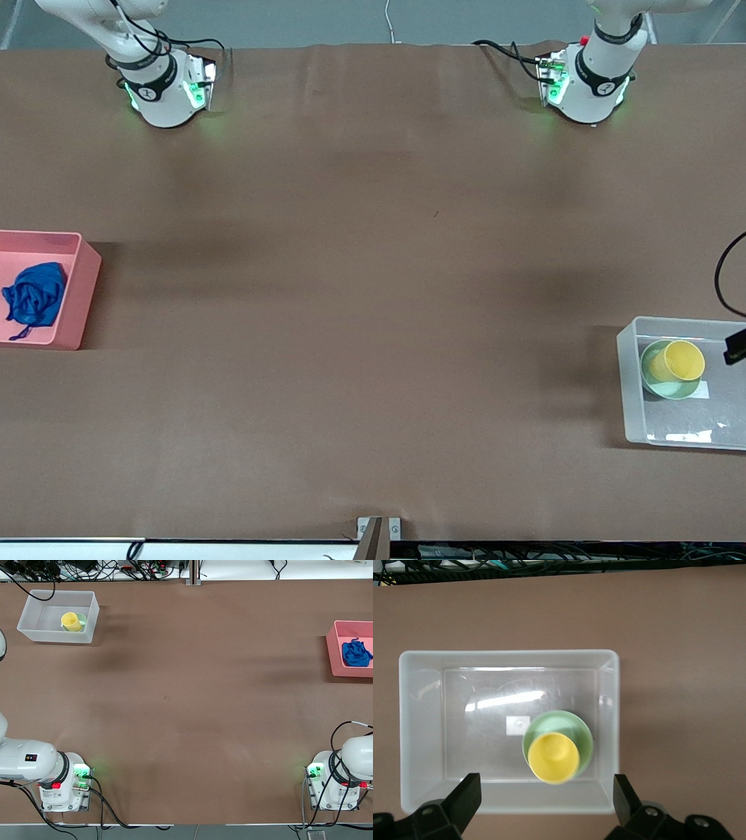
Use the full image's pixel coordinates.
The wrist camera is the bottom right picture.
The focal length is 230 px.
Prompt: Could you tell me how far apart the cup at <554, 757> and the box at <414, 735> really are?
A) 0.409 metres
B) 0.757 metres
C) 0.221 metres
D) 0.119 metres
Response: C)

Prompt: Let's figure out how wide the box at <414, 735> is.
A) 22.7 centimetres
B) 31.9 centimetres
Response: B)

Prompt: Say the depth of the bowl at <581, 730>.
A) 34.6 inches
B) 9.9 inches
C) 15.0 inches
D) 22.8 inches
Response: C)

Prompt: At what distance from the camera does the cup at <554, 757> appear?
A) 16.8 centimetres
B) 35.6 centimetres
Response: B)

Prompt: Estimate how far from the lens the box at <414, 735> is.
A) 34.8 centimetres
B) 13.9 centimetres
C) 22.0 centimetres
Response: A)

